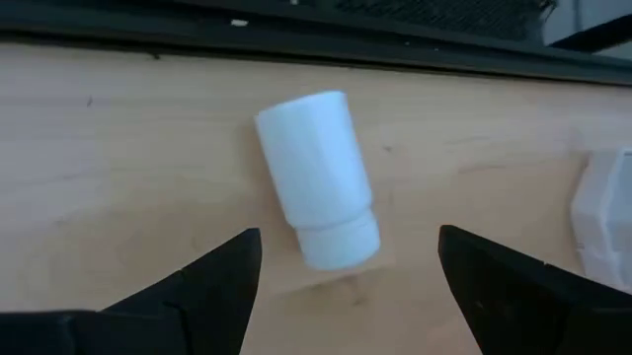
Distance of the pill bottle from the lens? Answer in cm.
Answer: 13.2
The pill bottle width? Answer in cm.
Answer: 4.0
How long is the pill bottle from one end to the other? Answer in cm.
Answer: 7.4
